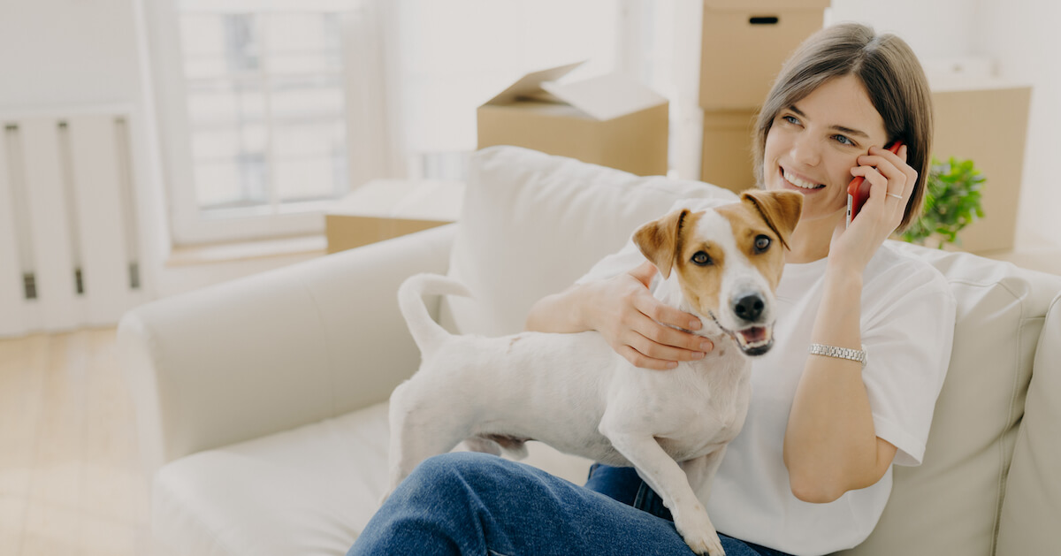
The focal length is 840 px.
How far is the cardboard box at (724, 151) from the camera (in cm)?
243.2
